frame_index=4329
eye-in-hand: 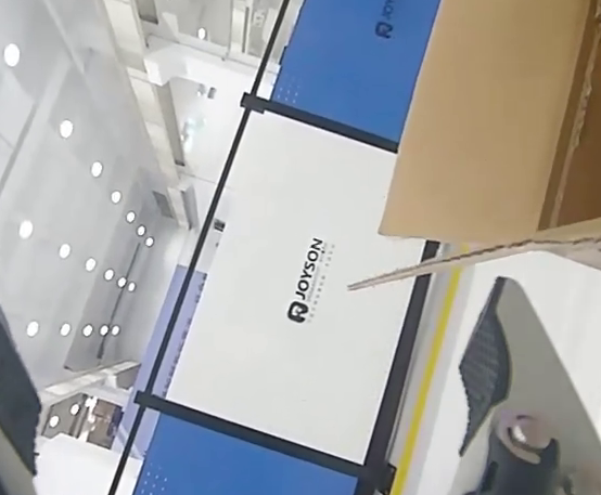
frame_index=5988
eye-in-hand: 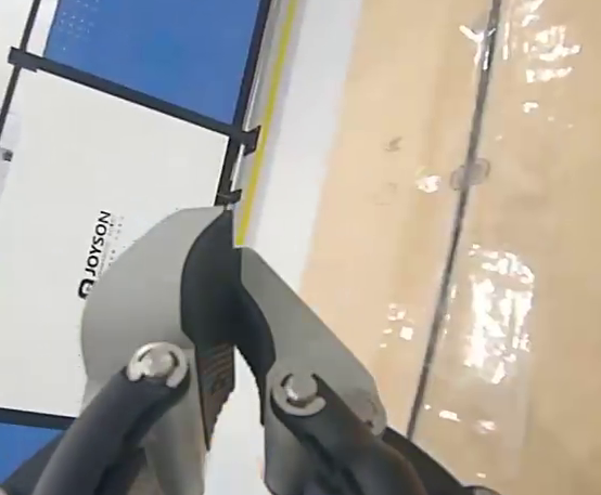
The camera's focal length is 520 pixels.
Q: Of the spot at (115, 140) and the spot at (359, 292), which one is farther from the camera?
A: spot at (115, 140)
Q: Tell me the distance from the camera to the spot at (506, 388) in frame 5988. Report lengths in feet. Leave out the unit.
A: 0.6
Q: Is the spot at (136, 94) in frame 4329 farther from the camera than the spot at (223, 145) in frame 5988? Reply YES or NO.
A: YES
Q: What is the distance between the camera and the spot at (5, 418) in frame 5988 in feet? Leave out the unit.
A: 6.4
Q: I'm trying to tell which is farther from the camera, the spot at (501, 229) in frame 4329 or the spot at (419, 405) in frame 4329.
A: spot at (419, 405) in frame 4329
